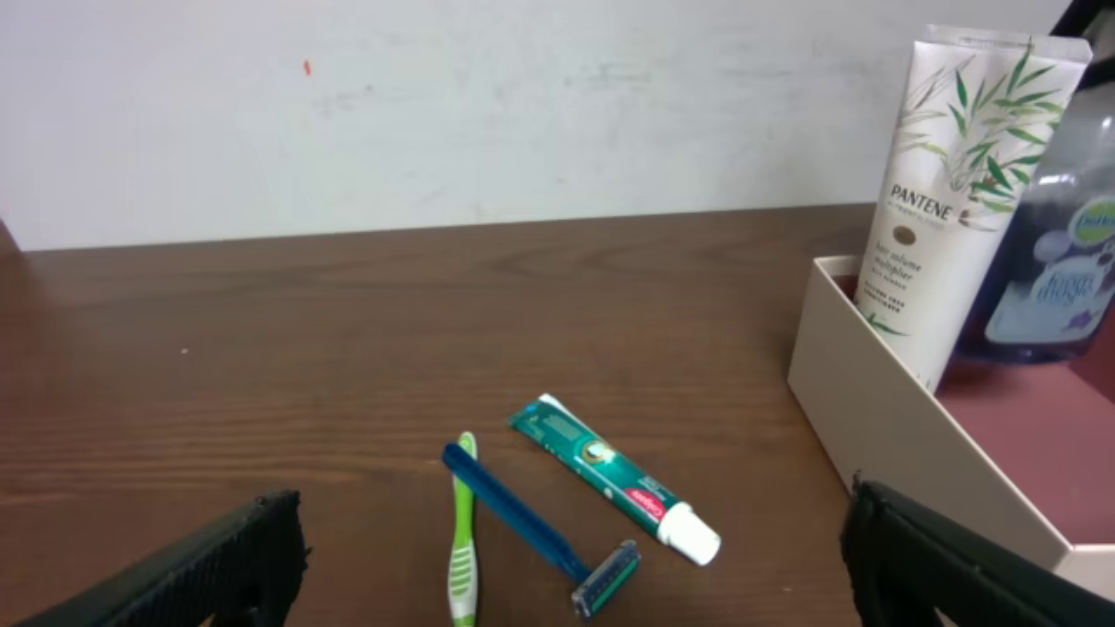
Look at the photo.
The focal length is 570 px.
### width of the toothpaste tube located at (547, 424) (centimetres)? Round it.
about 2 centimetres

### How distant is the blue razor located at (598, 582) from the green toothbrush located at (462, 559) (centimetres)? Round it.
about 6 centimetres

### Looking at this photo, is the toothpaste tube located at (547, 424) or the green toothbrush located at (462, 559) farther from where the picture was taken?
the toothpaste tube

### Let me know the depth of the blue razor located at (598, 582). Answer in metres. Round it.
about 0.25 metres

